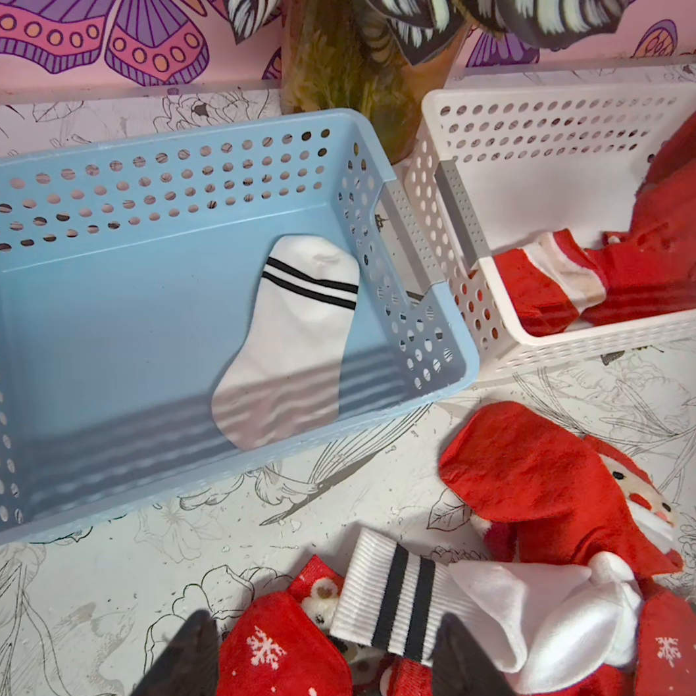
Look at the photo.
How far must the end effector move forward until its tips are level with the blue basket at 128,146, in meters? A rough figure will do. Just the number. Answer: 0.26
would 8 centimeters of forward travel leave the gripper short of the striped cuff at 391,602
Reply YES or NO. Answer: YES.
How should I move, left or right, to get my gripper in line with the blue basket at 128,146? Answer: left
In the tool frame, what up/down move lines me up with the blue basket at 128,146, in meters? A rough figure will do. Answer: 0.09 up
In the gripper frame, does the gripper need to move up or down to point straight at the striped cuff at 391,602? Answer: down
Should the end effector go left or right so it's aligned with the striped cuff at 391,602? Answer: right
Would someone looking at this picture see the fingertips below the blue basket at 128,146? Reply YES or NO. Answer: YES.
